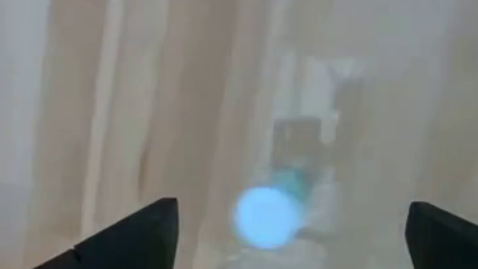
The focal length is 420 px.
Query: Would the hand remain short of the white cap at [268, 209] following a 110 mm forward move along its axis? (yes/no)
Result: No.
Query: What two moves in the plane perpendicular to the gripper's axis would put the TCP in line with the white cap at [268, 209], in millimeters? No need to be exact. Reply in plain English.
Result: Go 5 mm to the left and 28 mm down.
